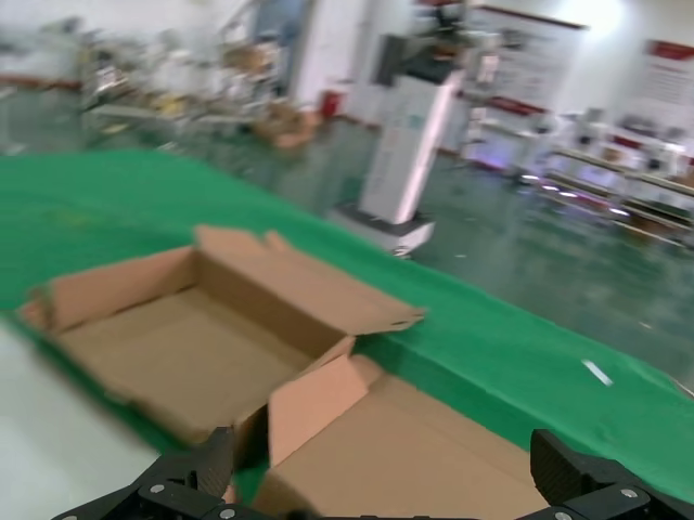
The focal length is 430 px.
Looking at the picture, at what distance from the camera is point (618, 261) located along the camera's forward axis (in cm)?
404.7

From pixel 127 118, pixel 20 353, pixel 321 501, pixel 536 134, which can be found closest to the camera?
pixel 321 501

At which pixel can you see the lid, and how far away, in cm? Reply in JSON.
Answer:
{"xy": [435, 455], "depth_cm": 39.1}

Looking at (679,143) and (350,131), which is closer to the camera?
(679,143)

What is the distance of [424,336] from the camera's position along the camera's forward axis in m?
0.569

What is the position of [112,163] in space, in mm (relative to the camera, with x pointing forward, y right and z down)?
(871, -490, -206)

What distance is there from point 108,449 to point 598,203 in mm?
5972

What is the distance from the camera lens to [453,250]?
3241mm

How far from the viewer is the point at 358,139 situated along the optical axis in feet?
19.018

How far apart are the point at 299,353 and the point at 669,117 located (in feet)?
19.781

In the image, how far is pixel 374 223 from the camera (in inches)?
99.78

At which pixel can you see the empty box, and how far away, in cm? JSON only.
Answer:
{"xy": [164, 347], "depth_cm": 43.5}

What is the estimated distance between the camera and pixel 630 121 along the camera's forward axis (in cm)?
502.2

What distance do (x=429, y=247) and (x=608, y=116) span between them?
3.605 meters

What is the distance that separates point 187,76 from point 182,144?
3.454 ft

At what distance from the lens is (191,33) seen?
4585 mm

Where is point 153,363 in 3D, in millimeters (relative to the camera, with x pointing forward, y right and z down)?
(410, -190, 98)

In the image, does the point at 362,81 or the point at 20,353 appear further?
the point at 362,81

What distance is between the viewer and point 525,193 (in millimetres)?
5612
